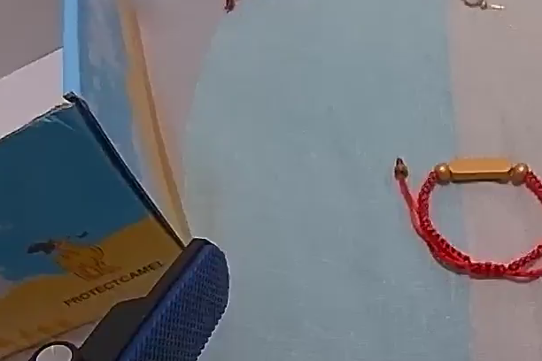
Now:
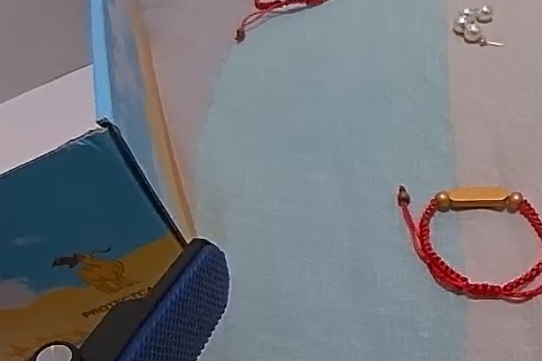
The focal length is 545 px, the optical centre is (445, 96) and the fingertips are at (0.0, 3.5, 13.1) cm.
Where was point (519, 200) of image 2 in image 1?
[524, 172]
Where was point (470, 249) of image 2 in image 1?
[472, 225]
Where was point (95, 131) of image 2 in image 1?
[62, 106]
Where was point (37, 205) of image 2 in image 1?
[7, 190]
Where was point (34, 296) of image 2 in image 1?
[11, 286]
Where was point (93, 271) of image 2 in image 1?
[71, 257]
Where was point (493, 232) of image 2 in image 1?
[497, 206]
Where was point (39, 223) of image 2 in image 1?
[11, 209]
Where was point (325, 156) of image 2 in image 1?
[320, 131]
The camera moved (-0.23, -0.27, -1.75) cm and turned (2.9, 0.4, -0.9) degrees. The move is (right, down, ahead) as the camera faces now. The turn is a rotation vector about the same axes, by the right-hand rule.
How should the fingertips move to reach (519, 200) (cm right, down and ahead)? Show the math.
Same point in image 1: (524, 172)
Lens distortion: small
With the camera's turn undone = (524, 172) rotated by (-2.9, -0.4, 0.9) degrees = (519, 201)
Parallax in y = 201 - 200 = 1 px, too small to triangulate
Estimated depth: about 26.4 cm
Right of the camera = (x - centre x) * depth / focal length = (519 - 445) * 26.4 / 545 = 3.6 cm
Down from the camera = (y - centre y) * depth / focal length = (200 - 96) * 26.4 / 545 = 5.0 cm
Offset = (right, down, depth) - fingertips = (3.6, 5.0, 26.4) - (0.0, 3.5, 13.1) = (3.6, 1.5, 13.3) cm
Would closing now pinch that exact spot? no
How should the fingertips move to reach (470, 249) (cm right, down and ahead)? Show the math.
Same point in image 1: (472, 225)
Lens distortion: small
With the camera's turn undone = (472, 225) rotated by (-2.9, -0.4, 0.9) degrees = (466, 255)
Parallax in y = 255 - 249 = 6 px, too small to triangulate
Estimated depth: about 25.1 cm
Right of the camera: about 1.2 cm
Down from the camera: about 7.2 cm
Offset = (right, down, depth) - fingertips = (1.2, 7.2, 25.1) - (0.0, 3.5, 13.1) = (1.2, 3.7, 12.0) cm
Would closing now pinch that exact spot? no
